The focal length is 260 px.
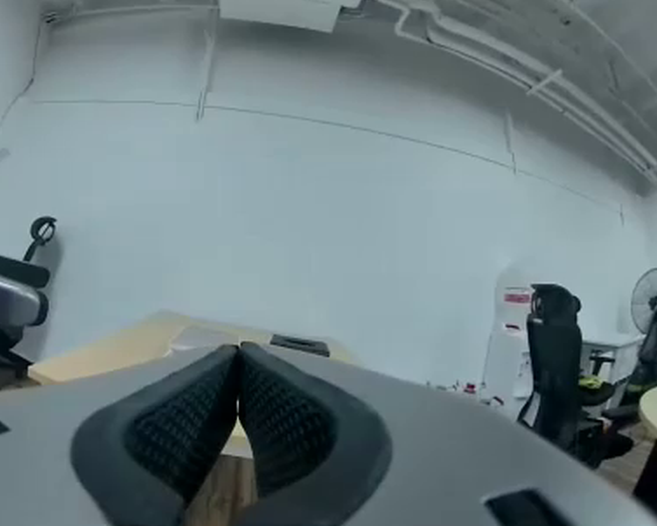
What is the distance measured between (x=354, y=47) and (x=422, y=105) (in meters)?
0.714

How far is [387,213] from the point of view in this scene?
5.673 ft

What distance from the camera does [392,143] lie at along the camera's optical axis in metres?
1.774

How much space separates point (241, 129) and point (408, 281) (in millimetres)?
1453

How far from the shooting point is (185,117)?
138.7 centimetres

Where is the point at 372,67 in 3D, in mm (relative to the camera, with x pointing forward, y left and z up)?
(1784, -433, 1496)

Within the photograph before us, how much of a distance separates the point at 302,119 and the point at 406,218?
955 millimetres

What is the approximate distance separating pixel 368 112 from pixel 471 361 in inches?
73.92

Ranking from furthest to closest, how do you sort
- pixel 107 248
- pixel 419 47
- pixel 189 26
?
pixel 419 47 → pixel 189 26 → pixel 107 248

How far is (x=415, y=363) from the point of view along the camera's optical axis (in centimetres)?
173.9

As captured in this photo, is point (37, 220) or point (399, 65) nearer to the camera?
point (37, 220)

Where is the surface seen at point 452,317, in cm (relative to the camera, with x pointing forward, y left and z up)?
(182.6, -83.5, -37.6)

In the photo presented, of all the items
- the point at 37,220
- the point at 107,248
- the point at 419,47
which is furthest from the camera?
the point at 419,47

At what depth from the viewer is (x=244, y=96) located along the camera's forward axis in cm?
150.4

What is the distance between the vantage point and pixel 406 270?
1745 mm

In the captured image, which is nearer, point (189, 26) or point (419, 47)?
point (189, 26)

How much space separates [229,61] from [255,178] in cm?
98.0

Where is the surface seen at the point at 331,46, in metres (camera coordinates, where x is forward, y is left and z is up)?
(1.705, -0.135, 1.686)

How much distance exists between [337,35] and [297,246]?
1774mm

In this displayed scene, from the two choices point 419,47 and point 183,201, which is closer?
point 183,201

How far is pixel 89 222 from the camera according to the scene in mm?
1203

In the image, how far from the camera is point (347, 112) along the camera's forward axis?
1.698 meters

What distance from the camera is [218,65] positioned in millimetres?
1455
